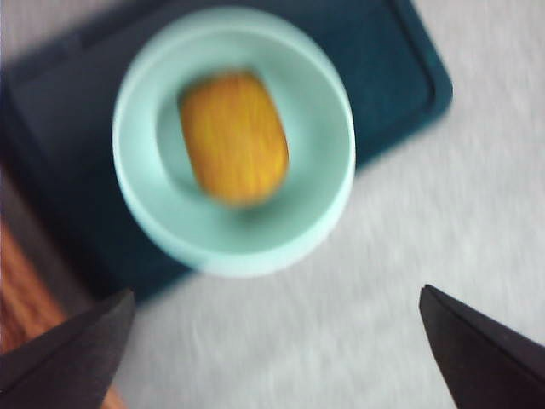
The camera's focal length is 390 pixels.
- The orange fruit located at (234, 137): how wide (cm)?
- 5.5 cm
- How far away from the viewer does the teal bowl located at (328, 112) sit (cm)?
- 21.7 cm
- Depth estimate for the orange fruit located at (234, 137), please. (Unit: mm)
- 207 mm
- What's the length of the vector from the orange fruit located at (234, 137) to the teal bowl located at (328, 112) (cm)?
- 5.5 cm
